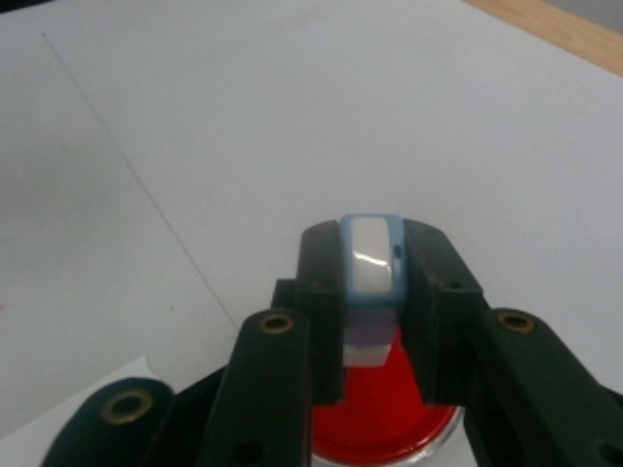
<question>Is the round red dish at x=386, y=419 more than 6.2 centimetres from where the picture was taken? Reply YES or NO.</question>
<answer>YES</answer>
<question>Is point x=413, y=143 more than 30 centimetres from where the picture was taken? Reply YES or NO.</question>
<answer>NO</answer>
<question>Is point x=246, y=199 more than 32 centimetres from where the picture was taken? Reply YES or NO.</question>
<answer>NO</answer>
<question>Is point x=569, y=59 more than 57 centimetres from where the picture was taken? Reply YES or NO.</question>
<answer>NO</answer>
